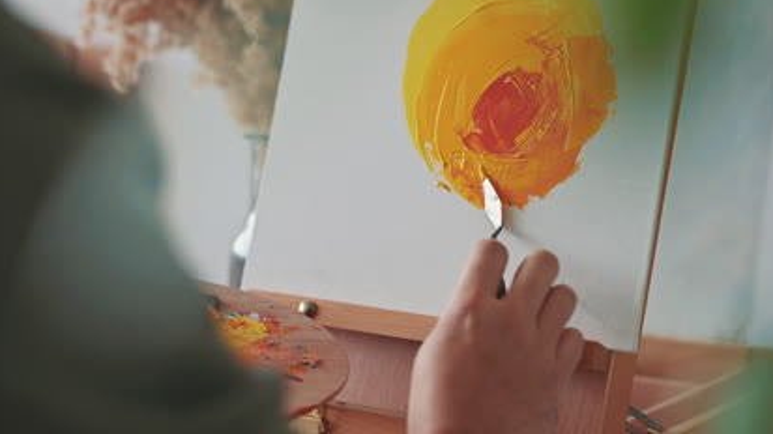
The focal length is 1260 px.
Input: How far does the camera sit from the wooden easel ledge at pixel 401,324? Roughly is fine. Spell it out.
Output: nine hundred ninety millimetres
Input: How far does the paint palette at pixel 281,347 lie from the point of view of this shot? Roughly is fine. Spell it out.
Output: seven hundred fifty-six millimetres
